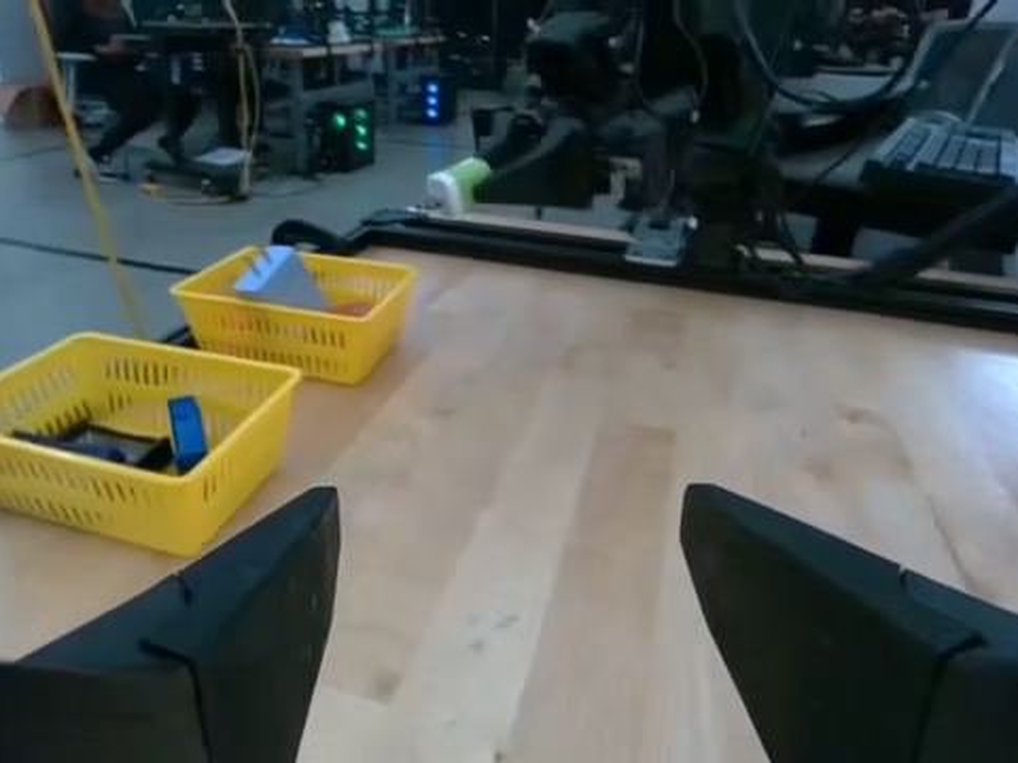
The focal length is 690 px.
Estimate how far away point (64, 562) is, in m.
0.320
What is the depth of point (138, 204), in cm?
409.8
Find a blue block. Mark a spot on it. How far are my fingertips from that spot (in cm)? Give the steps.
Where the fingertips would meet: pixel (508, 509), depth ≈ 11.0 cm
Blue block: pixel (276, 282), depth ≈ 46.2 cm
Ahead = object depth - fingertip depth = 46.2 - 11.0 = 35.2 cm
Right of the fingertips ≈ -12.3 cm
Down from the fingertips ≈ -9.0 cm
Total distance = √(ahead² + right² + down²) = √(35.2² + (-12.3)² + (-9.0)²) = 38.4 cm
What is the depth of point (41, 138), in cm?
550.5
